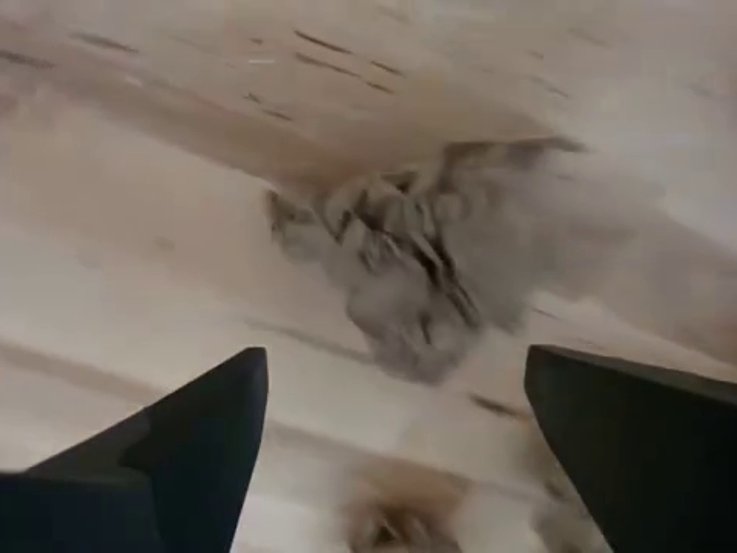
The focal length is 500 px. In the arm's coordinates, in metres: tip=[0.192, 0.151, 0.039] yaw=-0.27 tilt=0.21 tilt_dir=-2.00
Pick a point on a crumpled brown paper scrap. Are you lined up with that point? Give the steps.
Crumpled brown paper scrap: pixel (416, 263)
Where the gripper would land: (389, 258)
Gap right in the image ≈ 0.008 m
Gap up in the image ≈ -0.002 m
Image right, in the arm's axes = (cos(yaw), sin(yaw)) = (cos(-0.27), sin(-0.27)) = (0.964, -0.267)
Image up, in the arm's axes = (-sin(yaw), cos(yaw)) = (0.267, 0.964)
Move = gap right × image right + gap up × image up = 0.008 × (0.964, -0.267) + (-0.002) × (0.267, 0.964) = (0.007, -0.004) m
New position = tip + move = (0.192, 0.151) + (0.007, -0.004) = (0.199, 0.147) m
Distance to move = √(0.007² + (-0.004)²) = 0.008 m
Lined up (within 0.02 m)? 0.008 < 0.02, so yes
